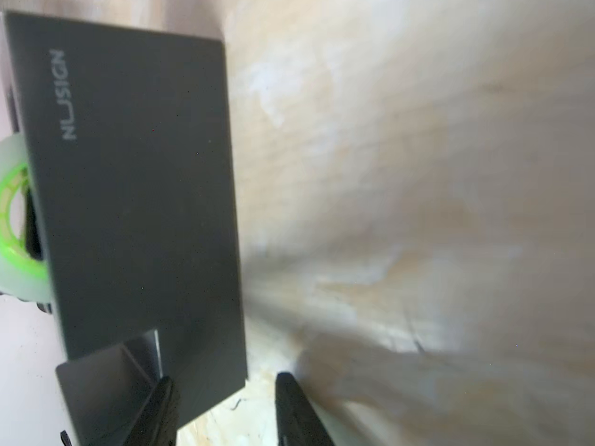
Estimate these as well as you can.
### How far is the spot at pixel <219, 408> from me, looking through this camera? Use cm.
14.0 cm.

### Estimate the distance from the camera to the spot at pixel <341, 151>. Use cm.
7.6 cm.

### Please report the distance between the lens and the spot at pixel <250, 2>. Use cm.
8.3 cm.

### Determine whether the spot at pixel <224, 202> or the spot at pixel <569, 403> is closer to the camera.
The spot at pixel <569, 403>.

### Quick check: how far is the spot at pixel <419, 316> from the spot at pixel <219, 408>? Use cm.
10.8 cm.

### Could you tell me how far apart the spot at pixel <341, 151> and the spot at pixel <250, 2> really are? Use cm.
4.7 cm.

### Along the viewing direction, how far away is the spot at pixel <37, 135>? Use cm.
5.9 cm.

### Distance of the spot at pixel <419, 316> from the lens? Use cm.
7.2 cm.

